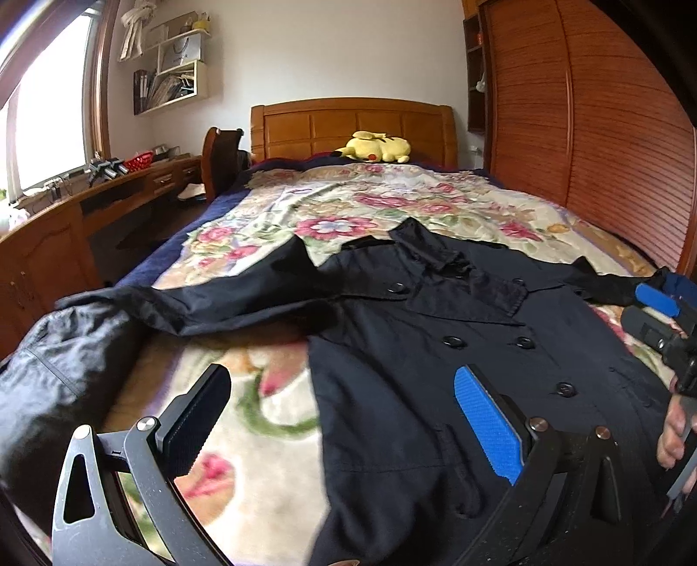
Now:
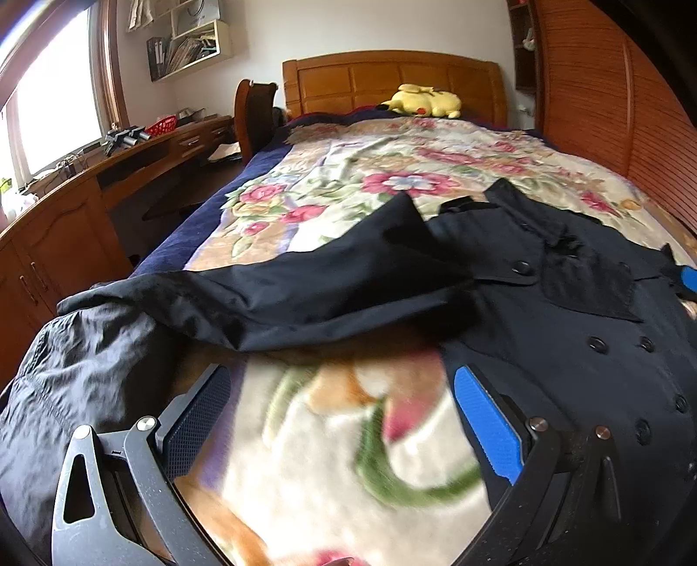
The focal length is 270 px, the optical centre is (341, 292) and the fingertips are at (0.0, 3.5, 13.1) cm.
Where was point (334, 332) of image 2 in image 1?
[233, 325]
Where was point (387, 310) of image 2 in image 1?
[266, 312]
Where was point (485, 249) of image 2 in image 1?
[367, 275]
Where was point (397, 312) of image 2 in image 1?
[270, 313]
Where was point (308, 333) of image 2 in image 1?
[219, 325]
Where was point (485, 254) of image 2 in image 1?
[365, 278]
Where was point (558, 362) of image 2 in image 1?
[406, 353]
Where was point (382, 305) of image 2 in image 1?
[264, 309]
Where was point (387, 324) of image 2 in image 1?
[264, 319]
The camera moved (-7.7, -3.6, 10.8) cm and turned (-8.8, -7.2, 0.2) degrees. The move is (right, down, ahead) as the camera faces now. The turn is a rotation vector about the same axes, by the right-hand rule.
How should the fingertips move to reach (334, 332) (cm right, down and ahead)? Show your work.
In image 1: (233, 325)
Lens distortion: too large to triangulate
Depth ≈ 18.9 cm
Right of the camera = (x - centre x) · depth / focal length = (334 - 341) · 18.9 / 270 = -0.5 cm
Down from the camera = (y - centre y) · depth / focal length = (332 - 292) · 18.9 / 270 = 2.8 cm
Offset = (right, down, depth) - fingertips = (-0.5, 2.8, 18.9) - (0.0, 3.5, 13.1) = (-0.5, -0.7, 5.8) cm
Would the fingertips close on that exact spot? no
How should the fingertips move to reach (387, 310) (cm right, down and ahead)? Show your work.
In image 1: (266, 312)
Lens distortion: small
With the camera's turn undone = (266, 312) rotated by (8.8, 7.2, -0.2) degrees = (302, 271)
Shift in x = 302 - 387 = -85 px
Pixels from centre = 302 - 341 = -39 px
Depth = (focal length · move right - pixels from centre · move ahead) / shift = (270 · (-7.7) - (-39) · 10.8) / (-85) = (-2079 - (-421.2)) / (-85) = -1657.8 / (-85) = 19.5 cm
Right of the camera = (x - centre x) · depth / focal length = (387 - 341) · 19.5 / 270 = 3.3 cm
Down from the camera = (y - centre y) · depth / focal length = (310 - 292) · 19.5 / 270 = 1.3 cm
Offset = (right, down, depth) - fingertips = (3.3, 1.3, 19.5) - (0.0, 3.5, 13.1) = (3.3, -2.2, 6.4) cm
Would the fingertips close on that exact spot? no
